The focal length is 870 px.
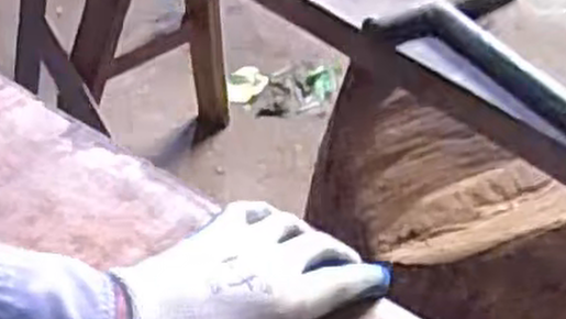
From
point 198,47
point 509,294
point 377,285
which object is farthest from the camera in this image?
point 198,47

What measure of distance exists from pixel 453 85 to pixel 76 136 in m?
0.305

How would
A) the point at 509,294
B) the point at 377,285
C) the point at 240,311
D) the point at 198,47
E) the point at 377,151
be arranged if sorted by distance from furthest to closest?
the point at 198,47 → the point at 377,151 → the point at 509,294 → the point at 377,285 → the point at 240,311

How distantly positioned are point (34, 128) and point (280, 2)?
30.3cm

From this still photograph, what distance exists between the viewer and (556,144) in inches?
25.73

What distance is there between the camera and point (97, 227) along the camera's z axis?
1.692 feet

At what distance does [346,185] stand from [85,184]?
14.14 inches

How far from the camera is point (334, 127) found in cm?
83.7

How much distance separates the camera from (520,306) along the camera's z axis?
29.88 inches

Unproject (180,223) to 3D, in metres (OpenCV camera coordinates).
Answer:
(-0.062, 0.039, 0.520)

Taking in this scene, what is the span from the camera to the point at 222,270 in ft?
1.474

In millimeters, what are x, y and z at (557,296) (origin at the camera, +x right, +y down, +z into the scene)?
(225, 112, 742)

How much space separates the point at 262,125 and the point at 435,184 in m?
0.530

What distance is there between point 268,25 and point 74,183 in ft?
3.397

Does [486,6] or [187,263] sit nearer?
[187,263]

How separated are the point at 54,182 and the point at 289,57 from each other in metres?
0.997

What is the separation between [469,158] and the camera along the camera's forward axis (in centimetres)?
89.8

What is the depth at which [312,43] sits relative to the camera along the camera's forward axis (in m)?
1.500

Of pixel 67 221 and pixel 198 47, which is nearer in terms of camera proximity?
pixel 67 221

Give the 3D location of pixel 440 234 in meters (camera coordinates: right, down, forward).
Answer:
(0.149, 0.072, 0.848)

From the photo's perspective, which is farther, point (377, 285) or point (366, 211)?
point (366, 211)

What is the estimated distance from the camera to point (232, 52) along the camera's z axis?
1.494 m

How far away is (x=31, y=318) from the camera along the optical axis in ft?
1.270
